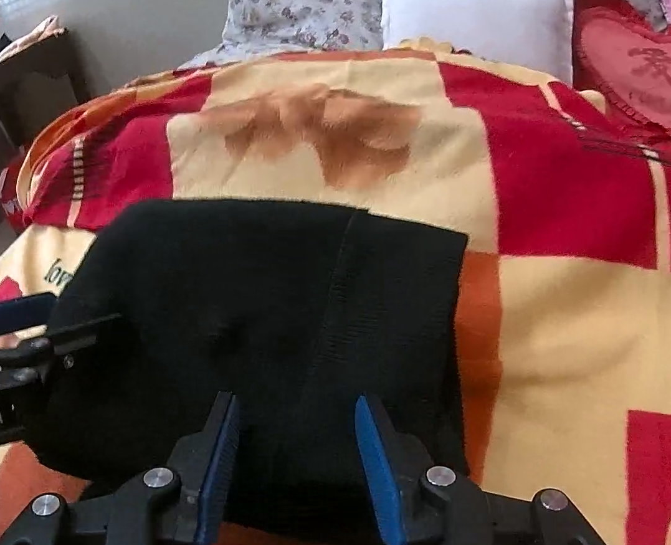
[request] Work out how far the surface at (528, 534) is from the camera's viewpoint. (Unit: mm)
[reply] 60
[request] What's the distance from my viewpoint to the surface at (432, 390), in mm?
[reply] 125
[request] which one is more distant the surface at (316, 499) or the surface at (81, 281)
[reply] surface at (81, 281)
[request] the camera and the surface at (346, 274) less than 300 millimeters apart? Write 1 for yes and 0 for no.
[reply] 1
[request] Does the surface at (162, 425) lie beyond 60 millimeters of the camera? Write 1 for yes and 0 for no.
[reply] 1
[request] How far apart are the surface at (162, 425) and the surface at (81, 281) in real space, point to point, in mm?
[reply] 92
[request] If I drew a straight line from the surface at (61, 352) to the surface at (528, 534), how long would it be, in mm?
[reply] 149
